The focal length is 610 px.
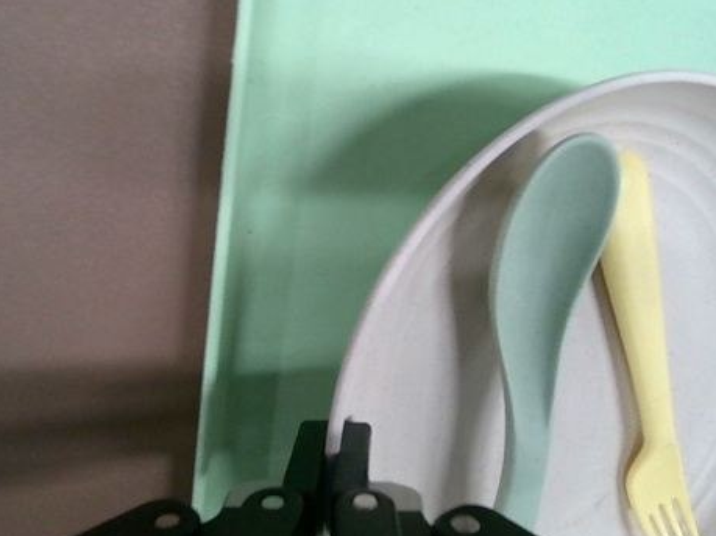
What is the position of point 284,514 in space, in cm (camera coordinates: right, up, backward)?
(-1.4, -4.7, -11.6)

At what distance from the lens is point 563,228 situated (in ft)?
0.53

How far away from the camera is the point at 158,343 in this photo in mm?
171

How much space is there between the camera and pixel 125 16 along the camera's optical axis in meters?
0.15

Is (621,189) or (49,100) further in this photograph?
(621,189)

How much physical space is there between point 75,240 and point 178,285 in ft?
0.09

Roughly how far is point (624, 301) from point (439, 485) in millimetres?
80

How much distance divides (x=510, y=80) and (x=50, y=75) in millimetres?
129

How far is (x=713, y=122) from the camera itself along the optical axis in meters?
0.16

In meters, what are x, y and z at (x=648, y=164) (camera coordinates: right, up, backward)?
(0.086, 0.031, -0.177)

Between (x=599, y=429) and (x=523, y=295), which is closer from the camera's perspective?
(x=523, y=295)

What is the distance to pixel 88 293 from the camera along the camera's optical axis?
16.2cm

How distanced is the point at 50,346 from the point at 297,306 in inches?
2.61

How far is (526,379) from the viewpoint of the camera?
174 mm

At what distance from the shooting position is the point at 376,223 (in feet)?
0.59

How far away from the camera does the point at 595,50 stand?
194mm

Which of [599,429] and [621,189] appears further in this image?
[599,429]

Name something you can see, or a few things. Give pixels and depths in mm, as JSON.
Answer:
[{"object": "tray", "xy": [382, 45], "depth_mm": 168}]
